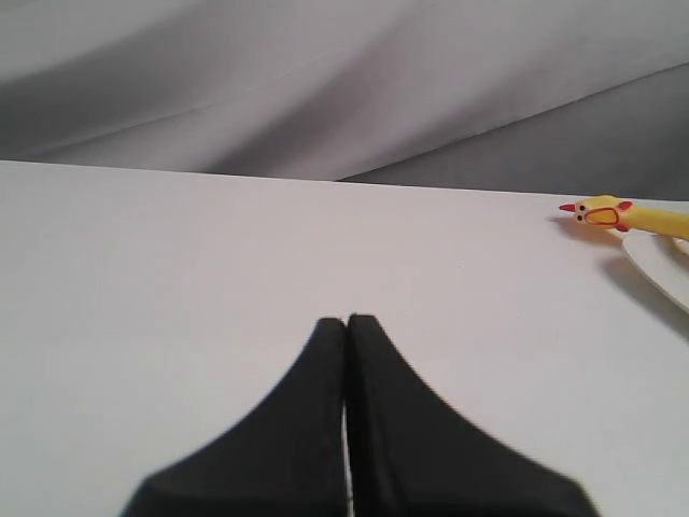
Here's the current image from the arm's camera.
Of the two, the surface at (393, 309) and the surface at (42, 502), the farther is the surface at (393, 309).
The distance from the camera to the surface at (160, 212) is 57.2 cm.
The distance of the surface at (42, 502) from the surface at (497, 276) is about 38.3 cm.
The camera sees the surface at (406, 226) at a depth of 57.0 cm.
